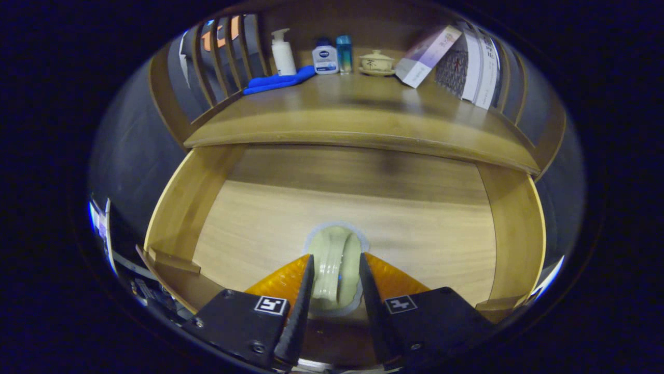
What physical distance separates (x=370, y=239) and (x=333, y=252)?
0.081 m

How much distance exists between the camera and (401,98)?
191mm

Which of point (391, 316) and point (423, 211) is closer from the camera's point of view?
point (391, 316)

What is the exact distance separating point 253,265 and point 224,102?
0.346 meters

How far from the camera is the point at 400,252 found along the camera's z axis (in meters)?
0.193

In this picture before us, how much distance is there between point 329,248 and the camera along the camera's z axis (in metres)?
0.146

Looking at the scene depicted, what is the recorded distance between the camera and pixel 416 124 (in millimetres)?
147

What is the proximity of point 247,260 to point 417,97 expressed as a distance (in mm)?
372

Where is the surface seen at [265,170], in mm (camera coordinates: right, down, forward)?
(-131, -49, 289)

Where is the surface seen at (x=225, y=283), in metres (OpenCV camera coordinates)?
(-0.163, 0.152, 0.175)

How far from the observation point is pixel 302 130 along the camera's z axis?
150 millimetres

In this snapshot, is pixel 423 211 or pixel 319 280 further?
pixel 423 211

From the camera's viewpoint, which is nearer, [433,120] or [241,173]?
[433,120]

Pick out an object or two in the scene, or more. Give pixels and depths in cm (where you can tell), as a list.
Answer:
- blue cloth (277,82): 25.9 cm
- white pump bottle (282,51)
- wooden drawer (182,208)
- pale green ceramic cup (335,242)
- lidded tea bowl (376,63)
- small white bottle (326,57)

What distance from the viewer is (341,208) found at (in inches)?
9.36

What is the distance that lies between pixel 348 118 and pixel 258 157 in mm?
231

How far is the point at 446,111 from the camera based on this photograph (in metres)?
0.172

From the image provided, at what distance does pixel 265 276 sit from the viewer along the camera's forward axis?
18.6 centimetres
